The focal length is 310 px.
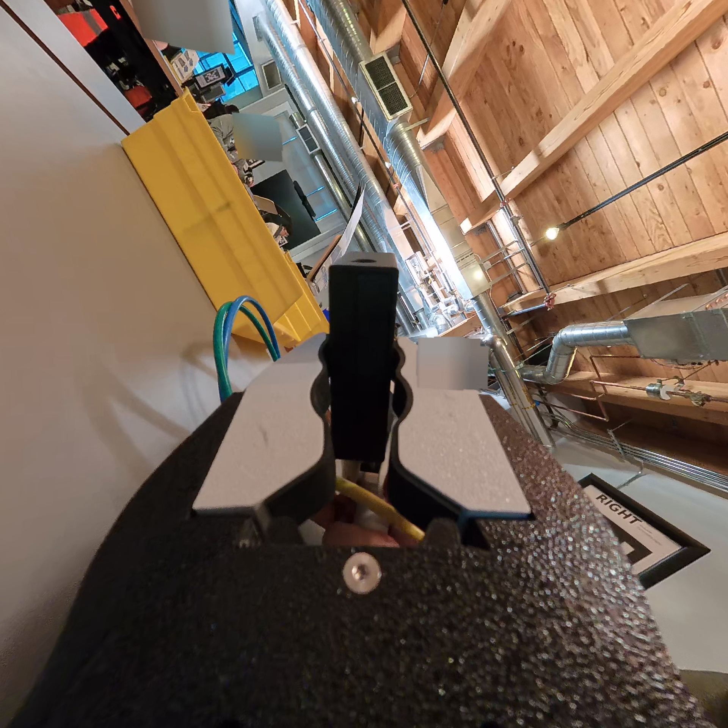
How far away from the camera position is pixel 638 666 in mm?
42

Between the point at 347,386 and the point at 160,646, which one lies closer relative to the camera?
the point at 160,646

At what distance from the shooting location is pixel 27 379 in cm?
11.0

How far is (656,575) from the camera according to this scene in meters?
0.550

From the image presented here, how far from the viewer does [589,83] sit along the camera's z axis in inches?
90.29

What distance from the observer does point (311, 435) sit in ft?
0.258

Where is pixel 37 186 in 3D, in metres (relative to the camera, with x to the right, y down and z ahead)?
(-0.187, -0.102, 0.175)

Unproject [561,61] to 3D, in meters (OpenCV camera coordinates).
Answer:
(1.540, -2.352, 2.378)

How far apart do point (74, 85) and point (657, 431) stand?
184.06 inches

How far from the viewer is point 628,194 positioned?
2.446 m

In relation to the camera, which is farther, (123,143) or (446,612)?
(123,143)

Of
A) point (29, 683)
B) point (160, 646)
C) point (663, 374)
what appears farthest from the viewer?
point (663, 374)

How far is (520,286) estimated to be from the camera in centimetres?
416.9

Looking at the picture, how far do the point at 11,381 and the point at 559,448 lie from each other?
15.584ft

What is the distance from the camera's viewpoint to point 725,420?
2.281m

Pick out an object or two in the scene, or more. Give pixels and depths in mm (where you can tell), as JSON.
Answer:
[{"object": "beige table", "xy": [79, 354], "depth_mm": 138}, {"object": "yellow cord", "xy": [378, 508]}, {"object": "black box-shaped switch", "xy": [362, 354], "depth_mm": 117}, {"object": "framed sign", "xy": [638, 532], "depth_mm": 619}]

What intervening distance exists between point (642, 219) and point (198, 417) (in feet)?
11.374

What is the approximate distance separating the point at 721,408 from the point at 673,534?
8.831 feet
